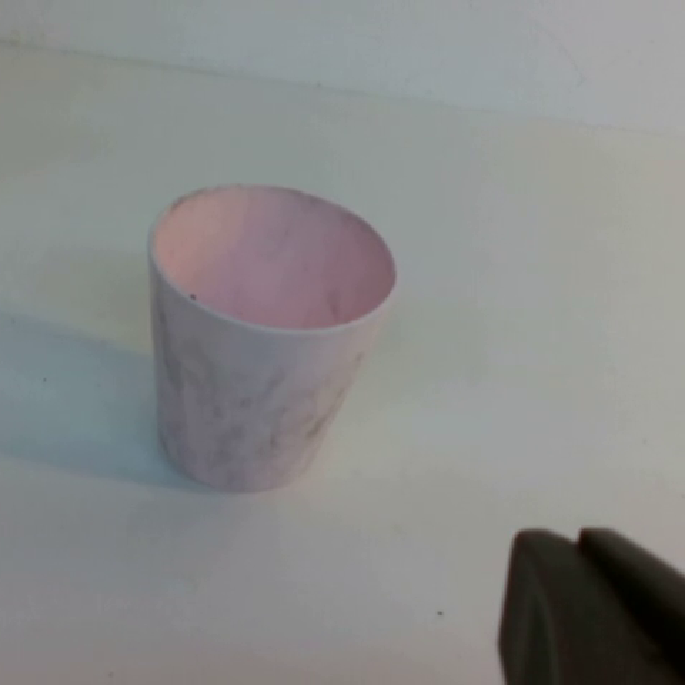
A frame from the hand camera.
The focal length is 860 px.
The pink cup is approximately three inches in width.
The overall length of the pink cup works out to four inches.
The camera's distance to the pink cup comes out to twelve inches.
